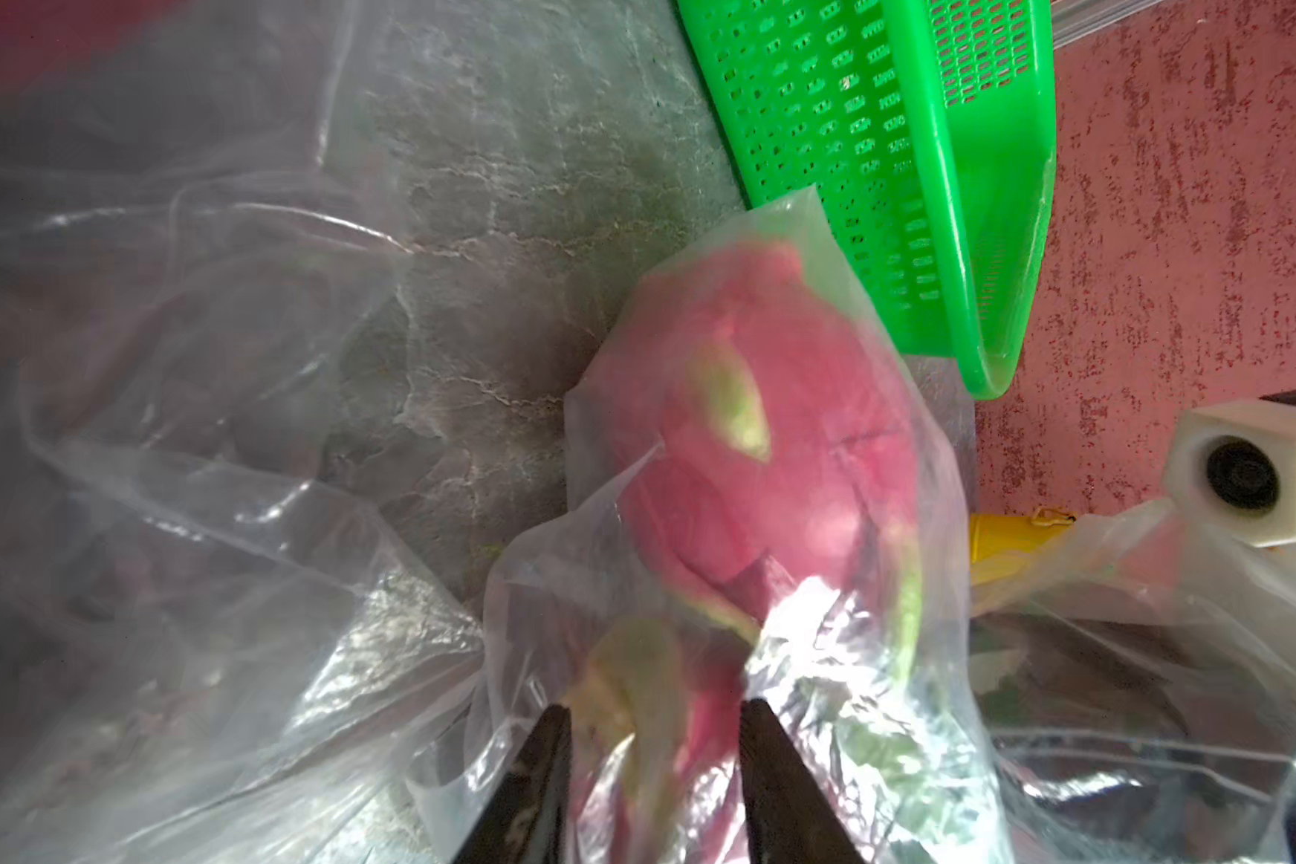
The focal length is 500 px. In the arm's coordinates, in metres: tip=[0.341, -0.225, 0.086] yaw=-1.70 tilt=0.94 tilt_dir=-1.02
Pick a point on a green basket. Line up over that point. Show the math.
Green basket: at (881, 100)
Going straight down, the gripper lands at: (657, 725)
Gap right in the image ≈ 0.108 m
Gap up in the image ≈ 0.169 m
Image right, in the arm's axes = (cos(yaw), sin(yaw)) = (cos(-1.70), sin(-1.70)) = (-0.129, -0.992)
Image up, in the arm's axes = (-sin(yaw), cos(yaw)) = (0.992, -0.129)
Move = gap right × image right + gap up × image up = 0.108 × (-0.129, -0.992) + 0.169 × (0.992, -0.129) = (0.154, -0.129) m
Target = tip + move = (0.341, -0.225) + (0.154, -0.129) = (0.495, -0.354) m
Distance to move = √(0.154² + (-0.129)²) = 0.201 m
Already lined up (within 0.02 m)? 0.201 ≥ 0.02, so no
